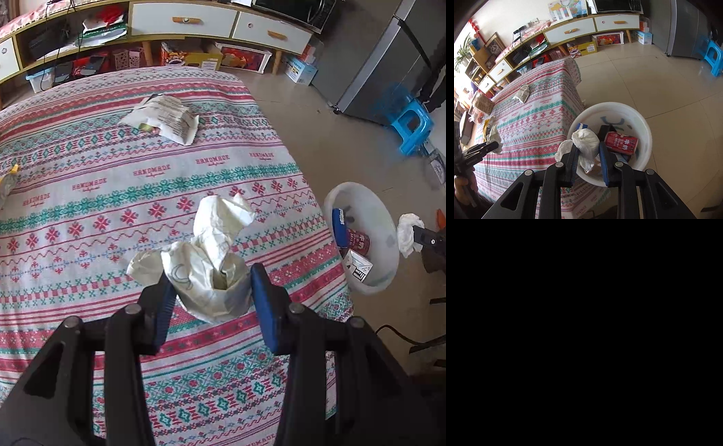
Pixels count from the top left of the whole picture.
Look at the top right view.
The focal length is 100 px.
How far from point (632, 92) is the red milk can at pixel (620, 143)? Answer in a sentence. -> The distance of the red milk can at pixel (620, 143) from point (632, 92) is about 45.8 centimetres.
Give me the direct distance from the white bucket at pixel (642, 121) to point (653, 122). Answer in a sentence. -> Going straight from the white bucket at pixel (642, 121) to point (653, 122) covers 37.2 centimetres.
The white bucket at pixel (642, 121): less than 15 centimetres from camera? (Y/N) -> N
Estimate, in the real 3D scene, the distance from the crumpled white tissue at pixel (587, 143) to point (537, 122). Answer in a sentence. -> A string stretched from the crumpled white tissue at pixel (587, 143) to point (537, 122) would measure 19.8 centimetres.
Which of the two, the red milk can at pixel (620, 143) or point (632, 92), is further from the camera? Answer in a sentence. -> For the red milk can at pixel (620, 143) versus point (632, 92), the deeper object is point (632, 92).
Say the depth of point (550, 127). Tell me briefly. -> Measured from the camera, point (550, 127) is 24.1 centimetres away.
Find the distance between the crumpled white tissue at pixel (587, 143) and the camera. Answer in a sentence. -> From the viewpoint of this photo, the crumpled white tissue at pixel (587, 143) is 11.4 centimetres away.
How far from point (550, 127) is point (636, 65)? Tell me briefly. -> The distance from point (636, 65) to point (550, 127) is 79.9 centimetres.
